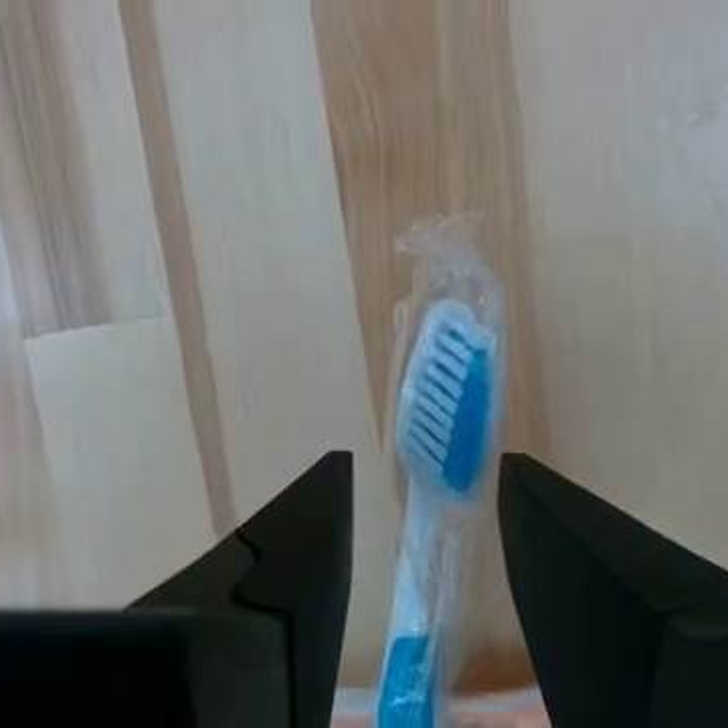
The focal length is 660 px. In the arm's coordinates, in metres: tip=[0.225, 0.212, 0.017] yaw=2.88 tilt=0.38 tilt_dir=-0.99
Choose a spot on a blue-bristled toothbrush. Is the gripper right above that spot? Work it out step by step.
Blue-bristled toothbrush: pixel (447, 411)
Spot straight below the gripper: (449, 451)
Error right in the picture: about 0.000 m
Error up in the picture: about 0.008 m
Picture right, in the arm's axes = (cos(yaw), sin(yaw)) = (cos(2.88), sin(2.88)) = (-0.966, 0.259)
Picture up, in the arm's axes = (-sin(yaw), cos(yaw)) = (-0.259, -0.966)
Move = error right * picture right + error up * picture up = 0.000 * (-0.966, 0.259) + 0.008 * (-0.259, -0.966) = (-0.002, -0.008) m
New position = tip + move = (0.225, 0.212) + (-0.002, -0.008) = (0.223, 0.204) m
Length of the move = sqrt((-0.002)^2 + (-0.008)^2) = 0.008 m
Lined up (within 0.02 m)? 0.008 < 0.02, so yes
